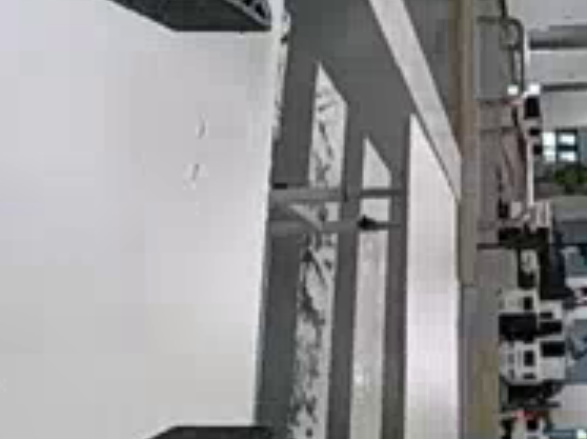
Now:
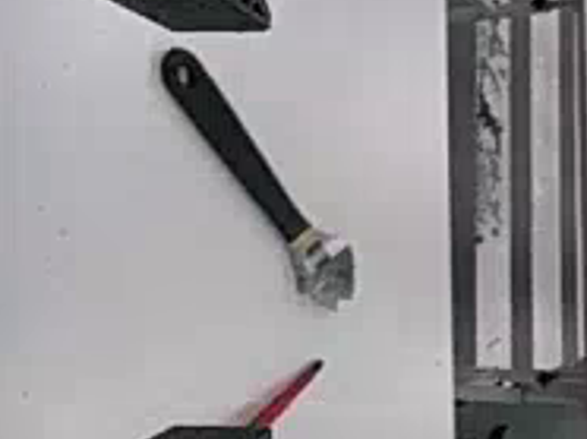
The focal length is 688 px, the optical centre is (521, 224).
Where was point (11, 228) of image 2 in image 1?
out of view
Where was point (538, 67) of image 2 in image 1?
[364, 260]
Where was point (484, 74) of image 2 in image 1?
[308, 267]
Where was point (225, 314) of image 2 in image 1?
out of view
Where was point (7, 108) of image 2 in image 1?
out of view
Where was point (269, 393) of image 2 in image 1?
out of view
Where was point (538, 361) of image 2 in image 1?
out of view
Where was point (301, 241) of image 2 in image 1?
out of view
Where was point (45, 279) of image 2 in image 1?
out of view
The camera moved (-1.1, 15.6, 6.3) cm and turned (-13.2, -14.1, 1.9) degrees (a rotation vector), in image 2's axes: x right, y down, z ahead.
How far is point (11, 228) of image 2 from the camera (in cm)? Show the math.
Same point in image 1: out of view, so can't triangulate
Depth by eye ≈ 26.1 cm
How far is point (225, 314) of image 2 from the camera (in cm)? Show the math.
Same point in image 1: out of view, so can't triangulate
Depth by eye ≈ 36.9 cm
